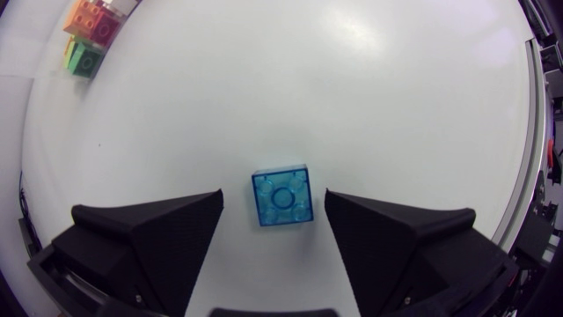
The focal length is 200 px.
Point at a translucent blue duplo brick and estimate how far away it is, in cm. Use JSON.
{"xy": [280, 184], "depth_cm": 10.7}
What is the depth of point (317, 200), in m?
0.124
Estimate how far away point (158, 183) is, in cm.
13.6
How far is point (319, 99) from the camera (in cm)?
12.3
